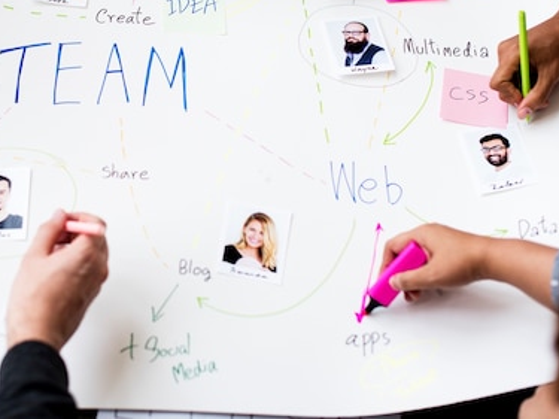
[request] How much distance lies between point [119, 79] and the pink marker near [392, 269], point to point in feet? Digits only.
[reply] 1.2
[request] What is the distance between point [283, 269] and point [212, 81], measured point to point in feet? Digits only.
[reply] 0.7
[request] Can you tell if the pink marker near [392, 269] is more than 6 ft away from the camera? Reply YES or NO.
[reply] NO
